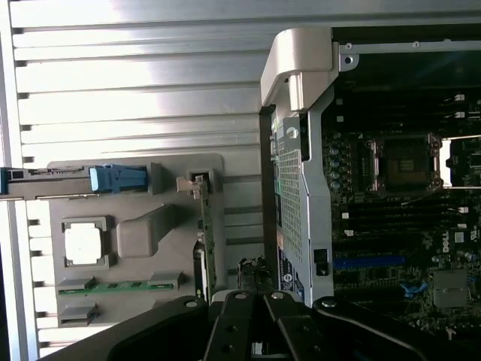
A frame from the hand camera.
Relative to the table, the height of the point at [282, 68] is 15 cm.
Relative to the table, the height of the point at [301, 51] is 16 cm.
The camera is 37 cm above the table.
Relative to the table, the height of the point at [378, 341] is 29 cm.
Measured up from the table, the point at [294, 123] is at 14 cm.
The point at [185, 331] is 28 cm above the table.
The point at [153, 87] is 0 cm above the table.
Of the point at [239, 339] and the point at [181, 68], the point at [239, 339] is higher.
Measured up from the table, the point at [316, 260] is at 16 cm.
